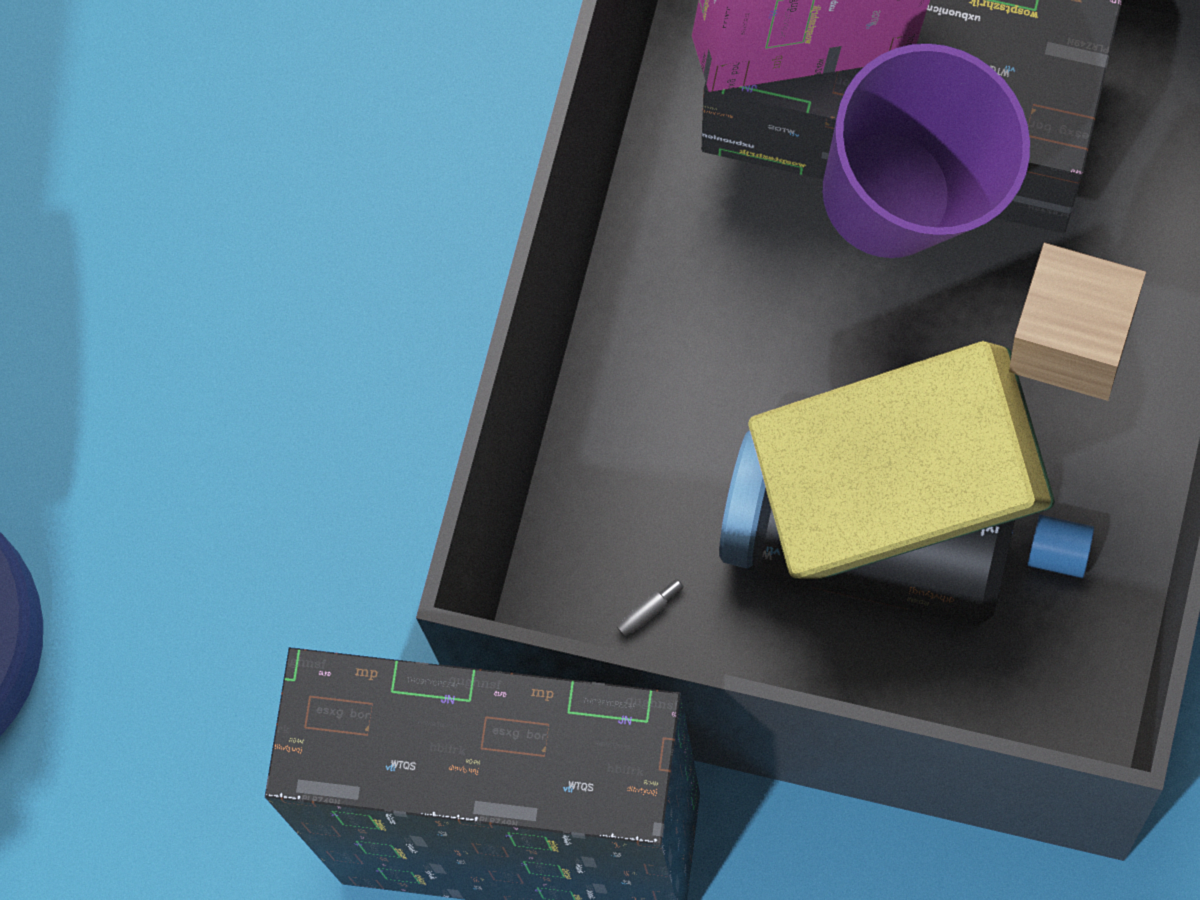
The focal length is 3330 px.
In camera coordinates, the plug at pixel x=648, y=608 has a depth of 4.9 feet.
In camera coordinates, the cube at pixel x=1076, y=321 has a depth of 4.4 feet.
In camera coordinates, the cup at pixel x=923, y=150 has a depth of 4.7 feet.
